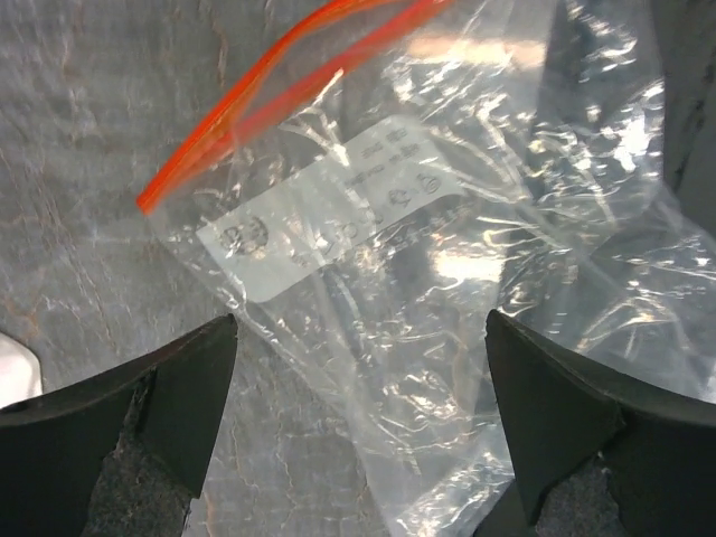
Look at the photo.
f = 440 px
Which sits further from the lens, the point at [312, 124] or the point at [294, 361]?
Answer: point at [294, 361]
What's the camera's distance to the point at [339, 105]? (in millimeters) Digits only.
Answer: 232
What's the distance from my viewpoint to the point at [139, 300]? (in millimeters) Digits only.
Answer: 276
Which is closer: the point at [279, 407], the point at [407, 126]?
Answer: point at [407, 126]
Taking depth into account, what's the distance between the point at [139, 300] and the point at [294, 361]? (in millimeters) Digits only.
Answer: 106
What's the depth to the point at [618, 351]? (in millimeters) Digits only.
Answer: 264
